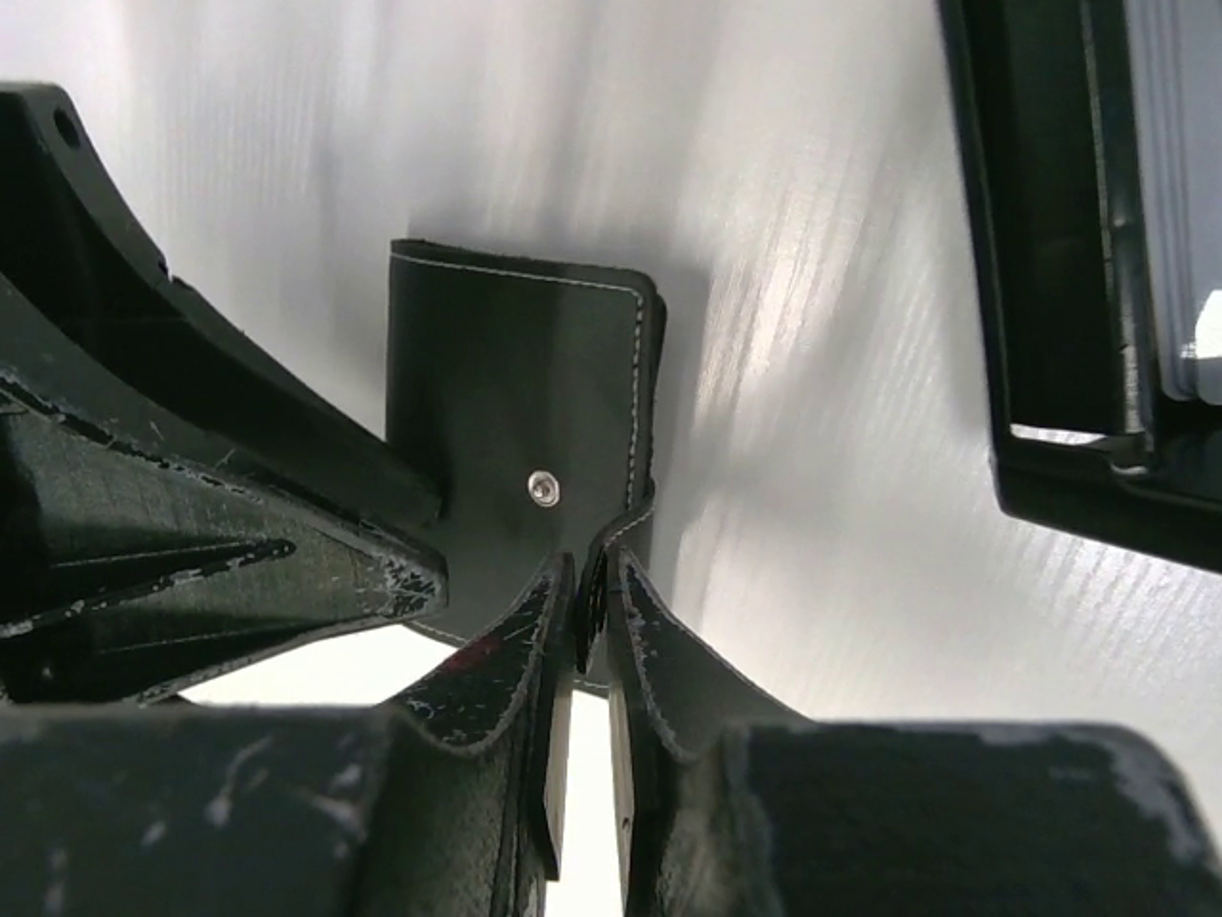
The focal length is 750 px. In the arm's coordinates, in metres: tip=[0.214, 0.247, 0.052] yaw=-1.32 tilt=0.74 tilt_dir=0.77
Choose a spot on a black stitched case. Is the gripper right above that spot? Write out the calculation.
Black stitched case: at (524, 362)
Spot straight below the gripper: (635, 531)
Offset right in the image ≈ -0.027 m
Offset up in the image ≈ 0.036 m
Image right, in the arm's axes = (cos(yaw), sin(yaw)) = (cos(-1.32), sin(-1.32)) = (0.248, -0.969)
Image up, in the arm's axes = (-sin(yaw), cos(yaw)) = (0.969, 0.248)
Move = offset right * image right + offset up * image up = -0.027 * (0.248, -0.969) + 0.036 * (0.969, 0.248) = (0.028, 0.035) m
New position = tip + move = (0.214, 0.247) + (0.028, 0.035) = (0.242, 0.282) m
Distance to move = sqrt(0.028^2 + 0.035^2) = 0.045 m
Lined up (within 0.02 m)? 0.045 >= 0.02, so no
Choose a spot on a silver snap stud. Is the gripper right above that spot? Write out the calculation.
Silver snap stud: at (541, 486)
Spot straight below the gripper: (635, 531)
Offset right in the image ≈ -0.023 m
Offset up in the image ≈ 0.007 m
Image right, in the arm's axes = (cos(yaw), sin(yaw)) = (cos(-1.32), sin(-1.32)) = (0.248, -0.969)
Image up, in the arm's axes = (-sin(yaw), cos(yaw)) = (0.969, 0.248)
Move = offset right * image right + offset up * image up = -0.023 * (0.248, -0.969) + 0.007 * (0.969, 0.248) = (0.001, 0.024) m
New position = tip + move = (0.214, 0.247) + (0.001, 0.024) = (0.215, 0.271) m
Distance to move = sqrt(0.001^2 + 0.024^2) = 0.024 m
Lined up (within 0.02 m)? 0.024 >= 0.02, so no
